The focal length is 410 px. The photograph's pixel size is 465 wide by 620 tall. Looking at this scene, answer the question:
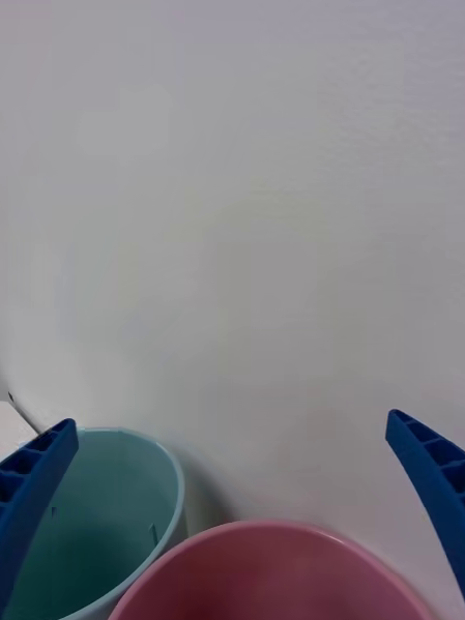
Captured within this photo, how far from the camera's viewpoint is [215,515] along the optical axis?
13.41 inches

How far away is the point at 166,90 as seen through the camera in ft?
0.774

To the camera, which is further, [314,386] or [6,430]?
[6,430]

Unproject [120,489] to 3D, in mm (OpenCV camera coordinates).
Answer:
(-97, 155, 348)

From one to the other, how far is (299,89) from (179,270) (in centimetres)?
13.9

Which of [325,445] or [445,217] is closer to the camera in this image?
[445,217]

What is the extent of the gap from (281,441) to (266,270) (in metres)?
0.109

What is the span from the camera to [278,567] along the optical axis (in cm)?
25.1

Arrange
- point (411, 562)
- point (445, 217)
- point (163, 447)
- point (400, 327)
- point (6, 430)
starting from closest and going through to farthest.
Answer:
1. point (445, 217)
2. point (400, 327)
3. point (411, 562)
4. point (163, 447)
5. point (6, 430)

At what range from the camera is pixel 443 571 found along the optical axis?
0.637 feet

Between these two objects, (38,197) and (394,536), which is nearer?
(394,536)

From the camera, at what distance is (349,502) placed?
22.6cm

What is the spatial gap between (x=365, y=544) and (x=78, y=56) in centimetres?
37.3

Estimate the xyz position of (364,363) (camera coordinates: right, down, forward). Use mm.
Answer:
(62, 26, 194)

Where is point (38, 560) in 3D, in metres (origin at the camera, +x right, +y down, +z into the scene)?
(-0.157, 0.203, 0.323)

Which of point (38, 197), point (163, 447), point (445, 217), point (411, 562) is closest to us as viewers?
point (445, 217)

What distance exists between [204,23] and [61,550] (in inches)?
15.60

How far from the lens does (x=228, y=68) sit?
201mm

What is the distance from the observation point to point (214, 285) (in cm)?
25.5

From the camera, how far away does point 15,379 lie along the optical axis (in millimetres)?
708

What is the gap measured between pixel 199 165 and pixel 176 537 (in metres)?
0.230

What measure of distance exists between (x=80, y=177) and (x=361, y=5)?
261 mm

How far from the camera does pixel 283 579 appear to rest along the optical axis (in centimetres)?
25.2
